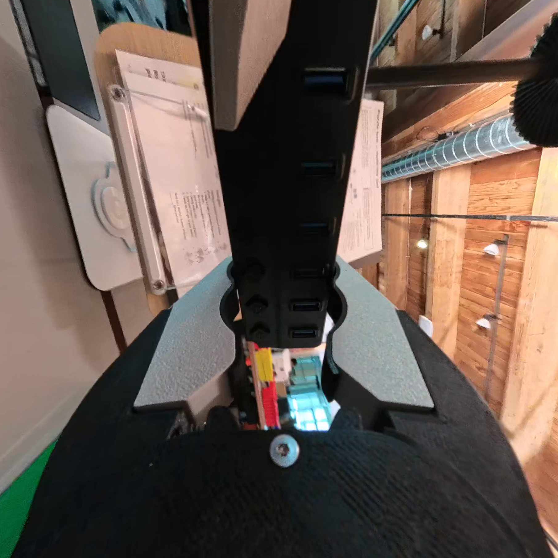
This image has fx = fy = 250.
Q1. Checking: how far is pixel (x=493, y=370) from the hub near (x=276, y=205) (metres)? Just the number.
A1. 3.98

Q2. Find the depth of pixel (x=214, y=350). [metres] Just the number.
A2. 0.08

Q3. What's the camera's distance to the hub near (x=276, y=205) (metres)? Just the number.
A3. 0.09

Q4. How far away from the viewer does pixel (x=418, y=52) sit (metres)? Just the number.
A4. 3.49

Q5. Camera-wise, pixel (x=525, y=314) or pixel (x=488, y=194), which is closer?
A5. pixel (x=525, y=314)

